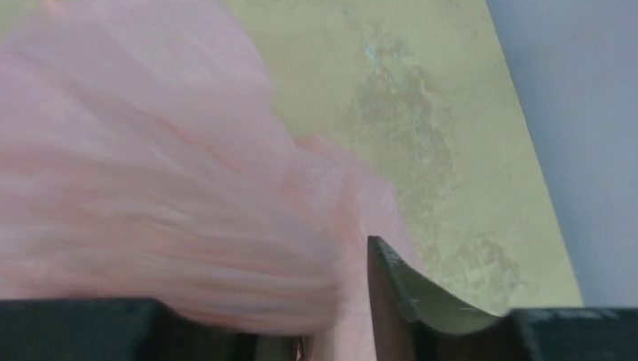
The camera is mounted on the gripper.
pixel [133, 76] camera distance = 30.5 centimeters
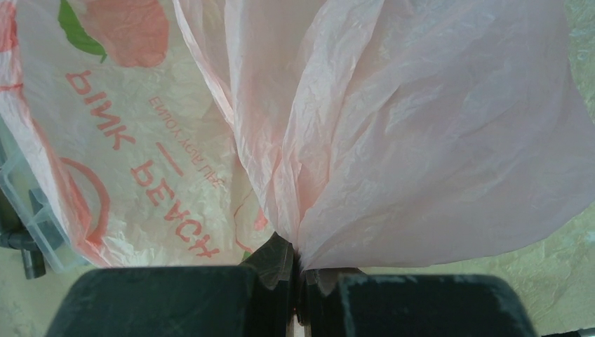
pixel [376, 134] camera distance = 12.8 centimeters
